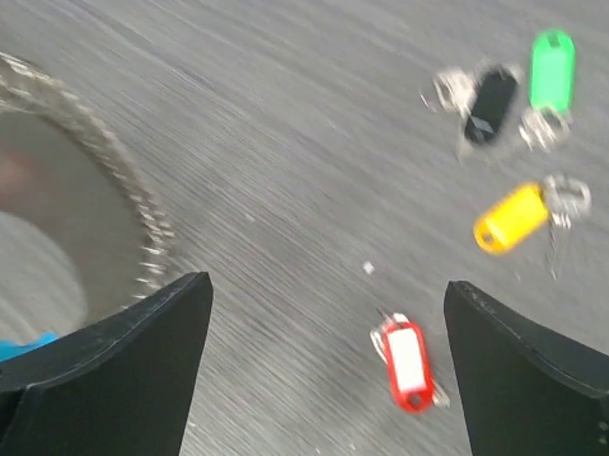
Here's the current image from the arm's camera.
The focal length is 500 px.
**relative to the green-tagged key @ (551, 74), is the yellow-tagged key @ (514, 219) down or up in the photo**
down

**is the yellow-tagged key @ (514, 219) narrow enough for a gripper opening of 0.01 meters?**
no

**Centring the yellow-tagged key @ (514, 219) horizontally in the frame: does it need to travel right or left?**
left

